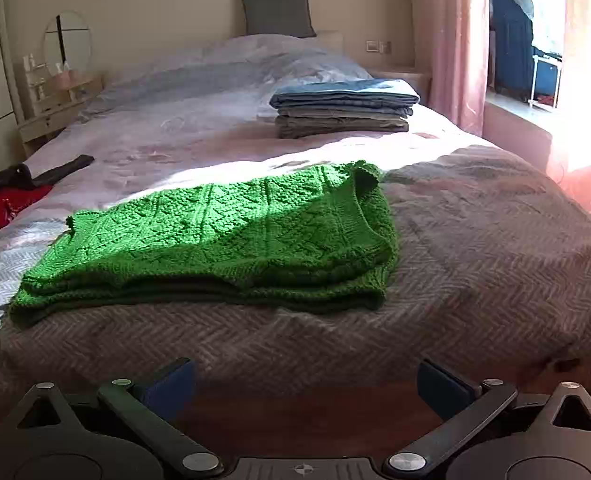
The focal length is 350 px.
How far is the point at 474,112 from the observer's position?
58.61 inches

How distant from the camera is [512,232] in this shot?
0.30 metres

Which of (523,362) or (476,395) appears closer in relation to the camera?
(476,395)

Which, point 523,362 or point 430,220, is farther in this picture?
point 430,220

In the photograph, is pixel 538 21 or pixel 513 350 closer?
pixel 513 350

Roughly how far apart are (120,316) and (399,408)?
0.733 feet

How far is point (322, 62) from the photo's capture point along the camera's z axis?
1.49 meters

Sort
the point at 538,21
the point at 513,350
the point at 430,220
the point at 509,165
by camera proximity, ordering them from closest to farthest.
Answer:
the point at 513,350 < the point at 430,220 < the point at 509,165 < the point at 538,21

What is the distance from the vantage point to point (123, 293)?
0.26 metres

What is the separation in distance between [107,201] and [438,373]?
0.61 metres

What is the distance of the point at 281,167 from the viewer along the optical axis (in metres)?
0.60

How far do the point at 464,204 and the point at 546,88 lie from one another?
1.68m

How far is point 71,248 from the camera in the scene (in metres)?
0.34

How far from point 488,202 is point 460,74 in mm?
1404

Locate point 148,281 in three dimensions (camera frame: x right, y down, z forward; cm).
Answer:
(-11.5, 3.1, 25.8)

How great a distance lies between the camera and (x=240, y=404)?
0.758 feet

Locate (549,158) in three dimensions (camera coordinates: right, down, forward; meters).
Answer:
(0.848, -0.300, 0.946)

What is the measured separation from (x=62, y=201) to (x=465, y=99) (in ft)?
5.44

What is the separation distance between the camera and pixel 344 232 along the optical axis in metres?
0.32

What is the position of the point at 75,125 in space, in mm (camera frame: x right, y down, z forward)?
(-1048, -578, 1390)

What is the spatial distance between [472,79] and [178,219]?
1586 mm

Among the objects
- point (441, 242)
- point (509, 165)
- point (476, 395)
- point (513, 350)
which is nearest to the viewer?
point (476, 395)

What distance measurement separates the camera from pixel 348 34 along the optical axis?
1988 mm
